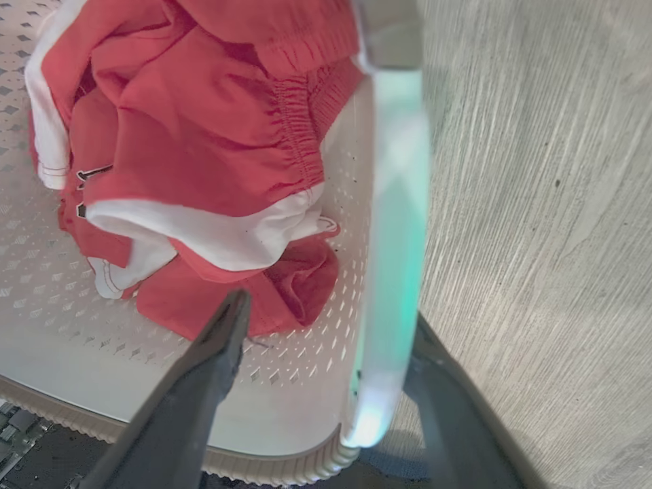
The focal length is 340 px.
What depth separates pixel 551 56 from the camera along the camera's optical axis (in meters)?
0.171

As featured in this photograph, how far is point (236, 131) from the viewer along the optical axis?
0.162 metres

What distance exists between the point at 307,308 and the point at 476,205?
0.418 ft

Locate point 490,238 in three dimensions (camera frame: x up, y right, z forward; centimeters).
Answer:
(0.4, 10.7, 22.3)

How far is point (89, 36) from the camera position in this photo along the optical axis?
157 millimetres

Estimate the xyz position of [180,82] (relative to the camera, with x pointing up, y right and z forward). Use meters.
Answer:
(0.076, -0.068, 0.152)

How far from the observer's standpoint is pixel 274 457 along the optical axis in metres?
0.158

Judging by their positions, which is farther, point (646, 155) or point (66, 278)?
point (66, 278)

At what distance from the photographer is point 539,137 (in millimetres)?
189

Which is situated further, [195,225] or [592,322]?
[592,322]

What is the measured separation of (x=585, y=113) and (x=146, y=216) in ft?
0.754

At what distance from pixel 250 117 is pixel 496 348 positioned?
0.242 m

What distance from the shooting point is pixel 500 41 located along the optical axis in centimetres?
17.3

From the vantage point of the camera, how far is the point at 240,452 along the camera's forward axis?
0.166 meters

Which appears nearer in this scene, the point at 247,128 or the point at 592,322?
the point at 247,128

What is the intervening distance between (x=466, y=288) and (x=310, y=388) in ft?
0.433

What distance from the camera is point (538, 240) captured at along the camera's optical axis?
0.216 m

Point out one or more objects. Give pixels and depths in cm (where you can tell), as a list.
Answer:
- garment (205,136): 16.3 cm
- handle (398,170)
